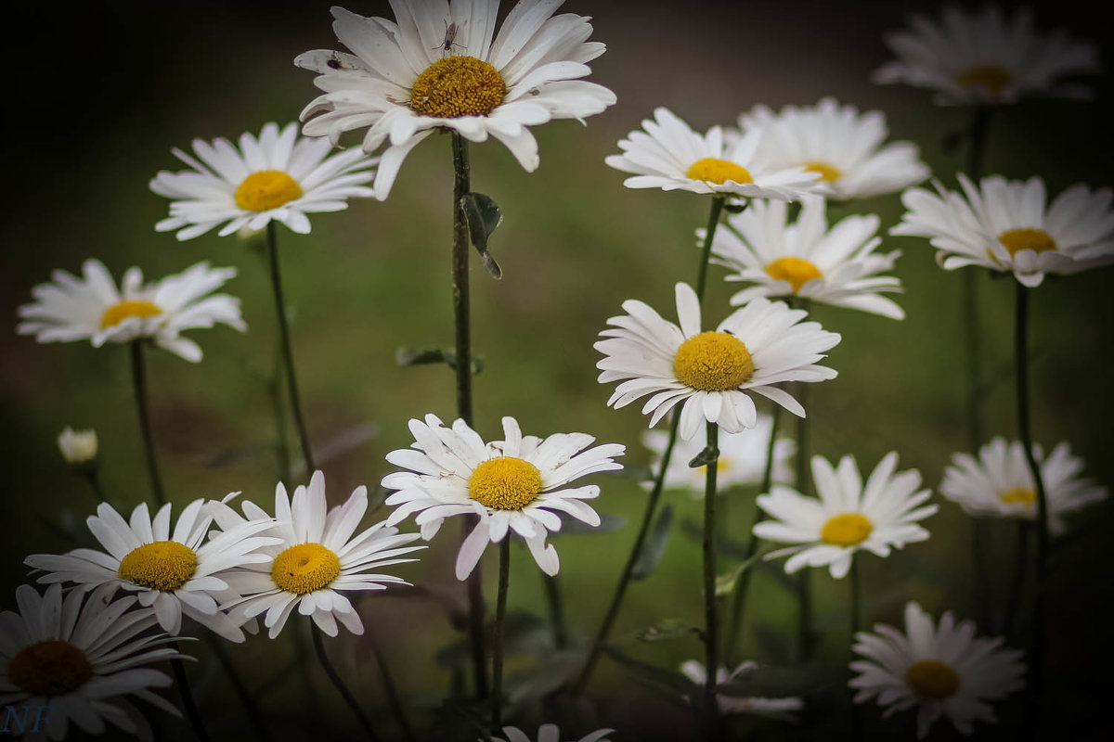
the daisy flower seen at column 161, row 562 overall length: 52 millimetres
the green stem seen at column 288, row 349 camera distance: 367 millimetres
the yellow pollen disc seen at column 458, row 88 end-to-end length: 22 millimetres
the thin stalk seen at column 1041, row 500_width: 3 millimetres
